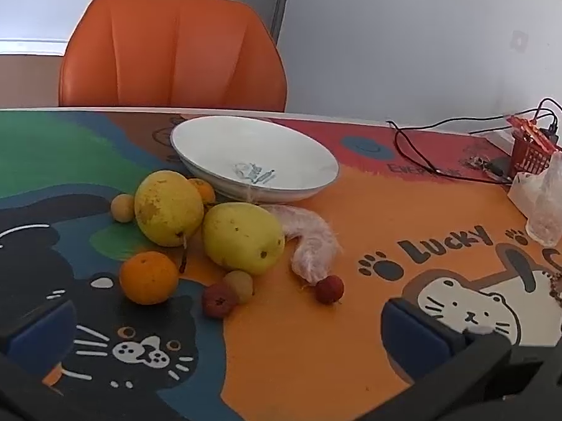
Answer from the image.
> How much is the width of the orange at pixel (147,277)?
approximately 44 millimeters
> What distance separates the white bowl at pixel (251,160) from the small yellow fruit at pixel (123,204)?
approximately 216 millimeters
